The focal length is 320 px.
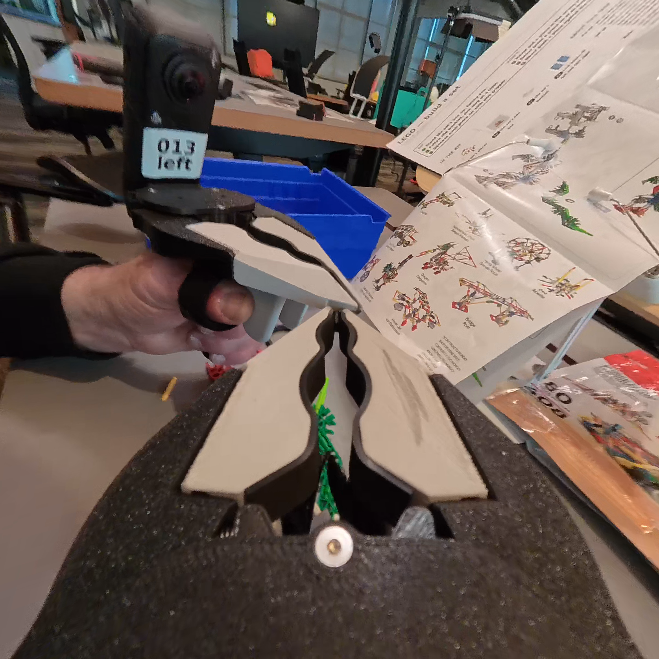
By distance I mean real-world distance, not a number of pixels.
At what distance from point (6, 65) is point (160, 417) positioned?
22.899ft

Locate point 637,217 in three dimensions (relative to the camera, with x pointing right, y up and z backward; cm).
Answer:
(23.3, 8.4, -23.8)

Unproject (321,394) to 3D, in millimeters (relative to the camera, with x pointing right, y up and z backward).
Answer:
(-7, -60, -288)

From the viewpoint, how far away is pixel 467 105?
380 millimetres

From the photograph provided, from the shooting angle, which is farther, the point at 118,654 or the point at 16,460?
the point at 16,460

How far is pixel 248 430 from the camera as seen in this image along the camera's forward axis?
7.5 cm

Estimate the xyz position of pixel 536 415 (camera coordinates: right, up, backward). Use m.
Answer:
(0.207, -0.086, -0.308)

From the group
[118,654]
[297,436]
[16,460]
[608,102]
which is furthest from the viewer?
[608,102]

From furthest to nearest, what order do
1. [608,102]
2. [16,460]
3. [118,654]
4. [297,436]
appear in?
[608,102]
[16,460]
[297,436]
[118,654]

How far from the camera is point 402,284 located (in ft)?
0.896

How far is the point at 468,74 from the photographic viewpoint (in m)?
0.401

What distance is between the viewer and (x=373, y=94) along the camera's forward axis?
3104mm

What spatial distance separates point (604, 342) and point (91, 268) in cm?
64.9

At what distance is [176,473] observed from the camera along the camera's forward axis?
6.6 cm

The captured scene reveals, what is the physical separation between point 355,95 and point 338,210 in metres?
3.133

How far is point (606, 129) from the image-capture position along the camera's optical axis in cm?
27.6

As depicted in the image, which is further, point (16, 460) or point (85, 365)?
point (85, 365)

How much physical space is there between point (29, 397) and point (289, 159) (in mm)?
905

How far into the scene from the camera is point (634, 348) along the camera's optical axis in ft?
1.581

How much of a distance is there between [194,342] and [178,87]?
0.494 feet

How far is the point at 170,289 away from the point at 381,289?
16.7cm

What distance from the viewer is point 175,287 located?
0.651 ft
